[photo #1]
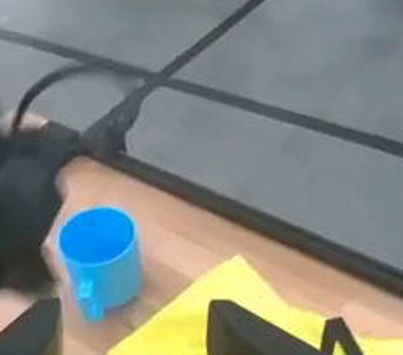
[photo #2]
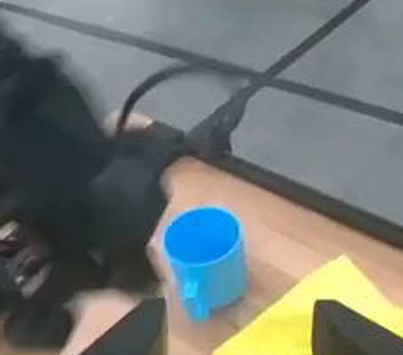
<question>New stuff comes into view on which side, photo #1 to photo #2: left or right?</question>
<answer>left</answer>
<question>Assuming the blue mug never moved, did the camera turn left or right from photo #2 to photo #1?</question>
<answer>right</answer>
